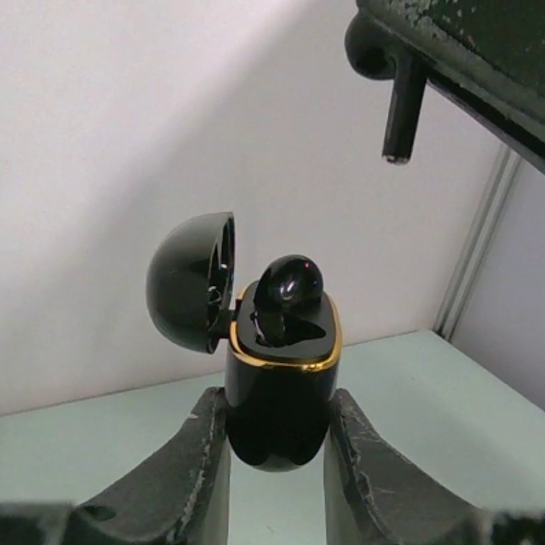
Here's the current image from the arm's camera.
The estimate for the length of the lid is 0.026 meters.
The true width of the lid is 0.016 meters.
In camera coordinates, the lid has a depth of 0.111 meters.
